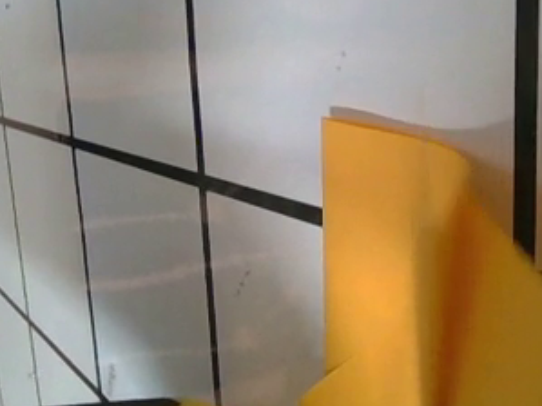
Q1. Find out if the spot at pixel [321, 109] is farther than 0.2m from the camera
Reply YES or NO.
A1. NO

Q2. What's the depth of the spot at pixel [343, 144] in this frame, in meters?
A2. Approximately 0.130m

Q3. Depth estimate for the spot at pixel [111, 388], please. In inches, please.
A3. Approximately 10.9in

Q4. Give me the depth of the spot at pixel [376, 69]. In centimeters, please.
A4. Approximately 12.1cm

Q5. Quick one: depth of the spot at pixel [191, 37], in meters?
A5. Approximately 0.177m

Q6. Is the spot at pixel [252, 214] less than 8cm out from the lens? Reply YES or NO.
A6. NO

